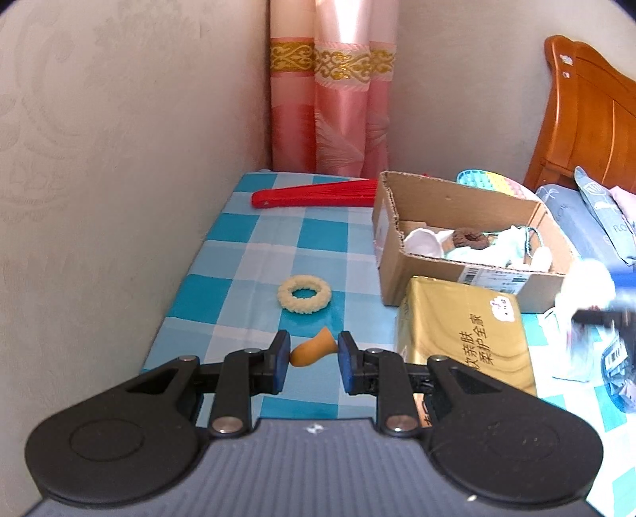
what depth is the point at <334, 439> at about 0.057 meters
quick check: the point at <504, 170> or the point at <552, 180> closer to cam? the point at <552, 180>
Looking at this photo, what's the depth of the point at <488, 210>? about 0.321 meters
